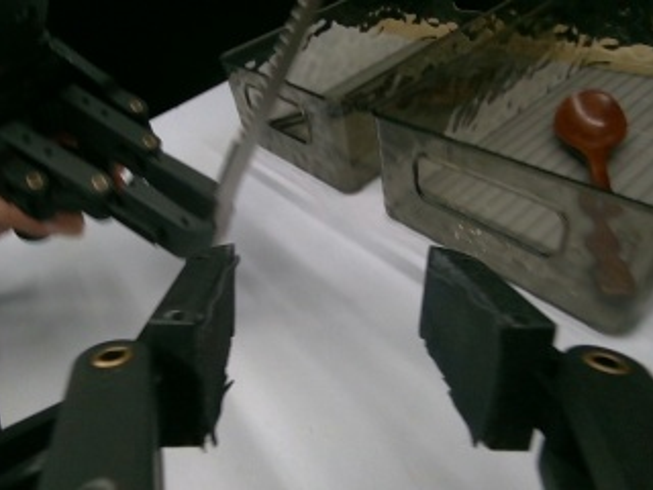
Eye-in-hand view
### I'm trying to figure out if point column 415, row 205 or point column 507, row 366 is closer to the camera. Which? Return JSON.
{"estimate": "point column 507, row 366"}

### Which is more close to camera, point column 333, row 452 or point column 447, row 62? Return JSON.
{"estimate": "point column 333, row 452"}

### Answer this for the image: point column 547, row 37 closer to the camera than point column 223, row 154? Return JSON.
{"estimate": true}

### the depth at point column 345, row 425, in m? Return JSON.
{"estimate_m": 0.204}

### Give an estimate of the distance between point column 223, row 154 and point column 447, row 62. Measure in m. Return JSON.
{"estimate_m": 0.206}

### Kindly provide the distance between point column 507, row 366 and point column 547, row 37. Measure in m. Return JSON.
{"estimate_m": 0.347}

